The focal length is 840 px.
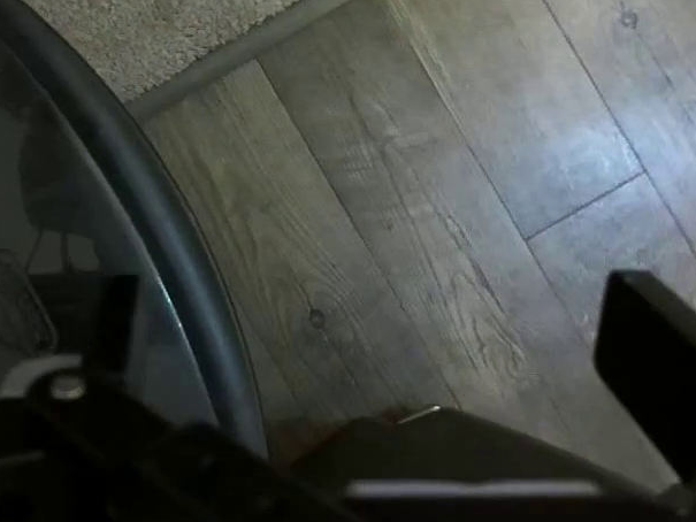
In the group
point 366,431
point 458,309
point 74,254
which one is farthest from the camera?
point 458,309

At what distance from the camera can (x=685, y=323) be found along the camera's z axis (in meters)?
0.147

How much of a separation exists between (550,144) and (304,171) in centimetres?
26.8

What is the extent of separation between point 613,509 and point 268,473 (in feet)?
0.131

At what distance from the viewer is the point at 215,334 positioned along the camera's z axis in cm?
33.3

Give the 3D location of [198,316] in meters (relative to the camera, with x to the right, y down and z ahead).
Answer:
(-0.059, 0.022, 0.330)

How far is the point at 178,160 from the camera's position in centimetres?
90.7

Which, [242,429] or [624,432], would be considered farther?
[624,432]

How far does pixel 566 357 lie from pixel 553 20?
0.365m

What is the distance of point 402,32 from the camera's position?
0.929m

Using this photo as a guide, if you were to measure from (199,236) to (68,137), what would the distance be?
0.066 m

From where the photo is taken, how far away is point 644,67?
0.964 metres

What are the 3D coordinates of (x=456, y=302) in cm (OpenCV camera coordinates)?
(11.4, 4.5, 94.8)

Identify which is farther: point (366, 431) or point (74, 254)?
point (366, 431)

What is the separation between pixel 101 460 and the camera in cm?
9.6

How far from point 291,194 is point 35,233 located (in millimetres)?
619

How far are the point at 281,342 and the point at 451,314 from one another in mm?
187

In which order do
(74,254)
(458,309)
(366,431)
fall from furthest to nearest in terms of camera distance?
(458,309) → (366,431) → (74,254)

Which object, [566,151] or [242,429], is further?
[566,151]

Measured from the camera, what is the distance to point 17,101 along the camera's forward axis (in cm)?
31.0

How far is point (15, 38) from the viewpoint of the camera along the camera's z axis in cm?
31.2

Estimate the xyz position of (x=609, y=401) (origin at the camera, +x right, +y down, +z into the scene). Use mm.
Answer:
(276, 151, 971)

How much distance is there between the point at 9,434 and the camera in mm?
108
